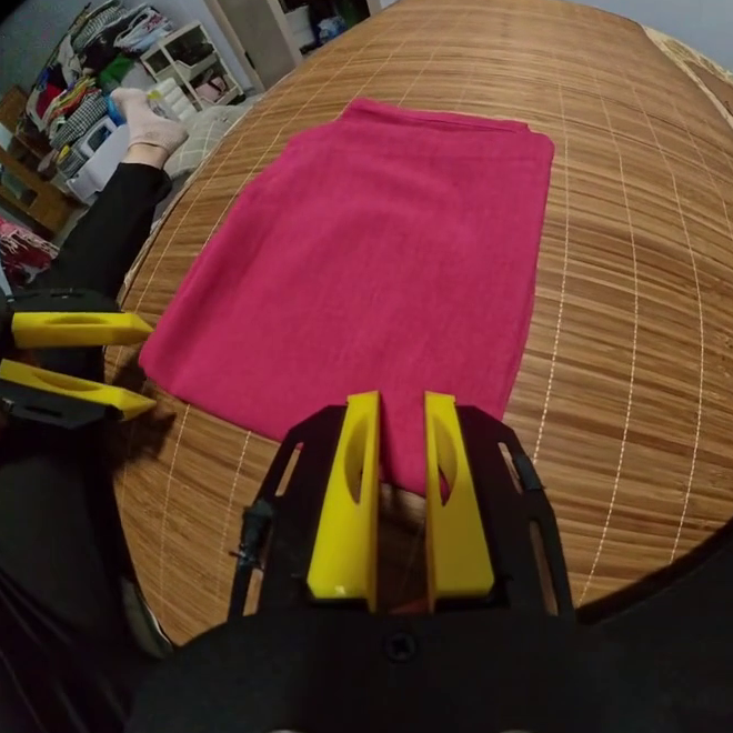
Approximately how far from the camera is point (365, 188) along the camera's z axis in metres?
0.277

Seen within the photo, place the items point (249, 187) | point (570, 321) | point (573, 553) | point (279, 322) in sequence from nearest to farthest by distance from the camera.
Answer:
point (573, 553) < point (570, 321) < point (279, 322) < point (249, 187)

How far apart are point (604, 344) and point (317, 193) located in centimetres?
29.4

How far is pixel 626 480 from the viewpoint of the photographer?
0.163m

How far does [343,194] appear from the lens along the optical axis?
28.1 cm

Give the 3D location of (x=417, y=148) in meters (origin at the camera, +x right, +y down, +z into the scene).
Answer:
(0.045, -0.225, 0.277)

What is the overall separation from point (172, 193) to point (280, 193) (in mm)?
456

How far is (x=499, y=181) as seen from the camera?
24.7cm

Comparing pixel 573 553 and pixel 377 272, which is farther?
pixel 377 272

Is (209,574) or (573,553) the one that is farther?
(209,574)

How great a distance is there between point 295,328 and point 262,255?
3.51 inches

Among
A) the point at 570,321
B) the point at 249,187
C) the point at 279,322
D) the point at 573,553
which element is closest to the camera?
the point at 573,553

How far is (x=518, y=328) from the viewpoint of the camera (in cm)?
20.8

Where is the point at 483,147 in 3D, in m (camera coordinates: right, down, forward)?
(0.110, -0.228, 0.262)

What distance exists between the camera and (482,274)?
224mm

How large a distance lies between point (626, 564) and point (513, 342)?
0.627ft

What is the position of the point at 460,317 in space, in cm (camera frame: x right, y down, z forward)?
(6.7, -3.7, 21.8)

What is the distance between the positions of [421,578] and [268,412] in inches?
6.61

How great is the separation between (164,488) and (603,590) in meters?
0.400

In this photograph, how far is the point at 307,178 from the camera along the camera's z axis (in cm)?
29.8

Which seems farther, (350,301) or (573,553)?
(350,301)

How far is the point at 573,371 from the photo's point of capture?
199 millimetres

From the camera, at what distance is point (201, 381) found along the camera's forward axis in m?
0.263
